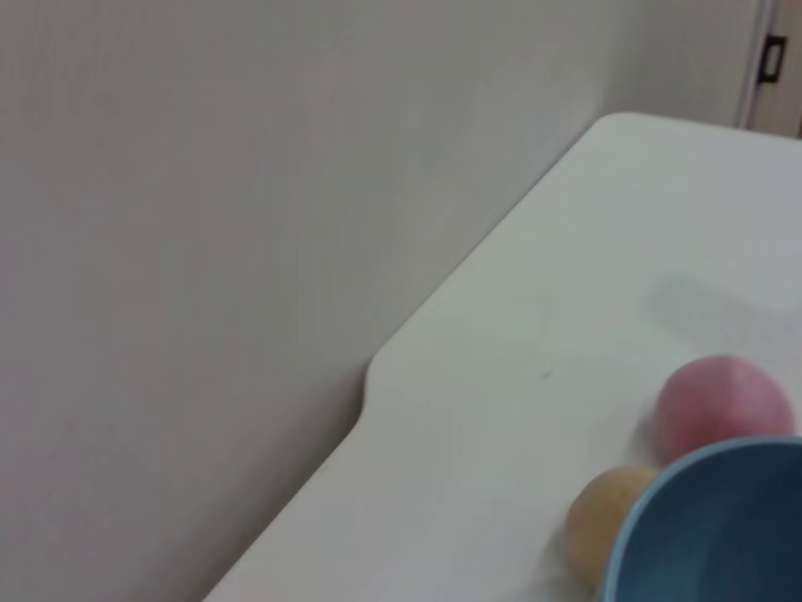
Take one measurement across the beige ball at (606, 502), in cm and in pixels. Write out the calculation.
Real size: about 4.9 cm
Opposite edges: (573, 567), (626, 465)
Apparent size = sqrt((626 - 573)^2 + (567 - 465)^2) = 115 px
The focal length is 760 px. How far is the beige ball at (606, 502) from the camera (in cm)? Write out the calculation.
Distance from the camera = focal length * real size / apparent size = 760 * 4.9 / 115 = 32.4 cm
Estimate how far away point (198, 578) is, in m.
0.381
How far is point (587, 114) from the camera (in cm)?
65.0
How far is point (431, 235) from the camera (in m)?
0.483
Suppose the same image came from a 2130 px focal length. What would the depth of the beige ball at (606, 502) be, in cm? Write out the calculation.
Distance from the camera = focal length * real size / apparent size = 2130 * 4.9 / 115 = 90.8 cm
